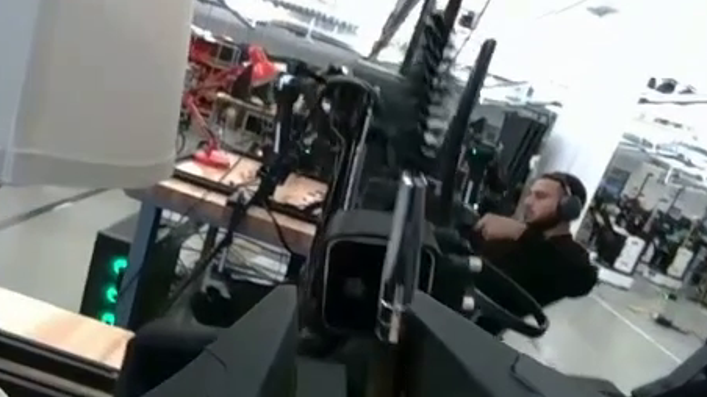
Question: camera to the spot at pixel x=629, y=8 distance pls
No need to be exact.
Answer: Depth: 4.37 metres.

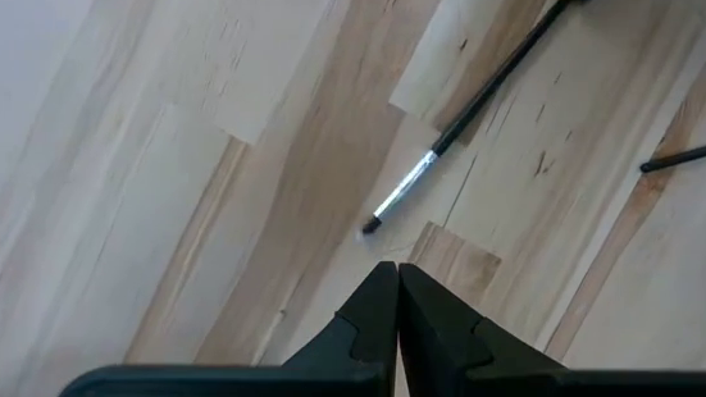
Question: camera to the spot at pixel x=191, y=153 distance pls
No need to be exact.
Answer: Depth: 0.19 metres.

